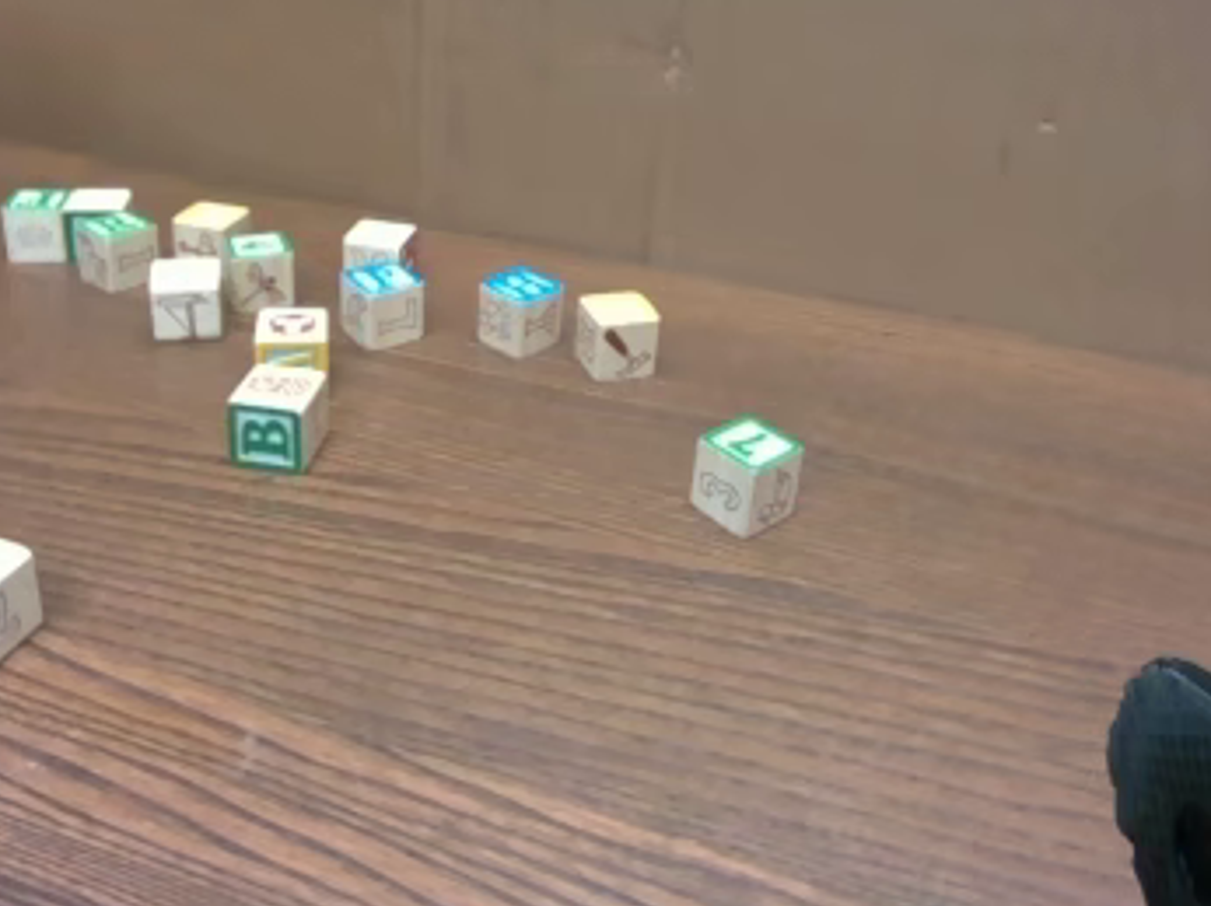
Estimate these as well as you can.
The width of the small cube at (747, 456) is 40 millimeters.
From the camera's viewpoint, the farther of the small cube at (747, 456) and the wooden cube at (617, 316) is the wooden cube.
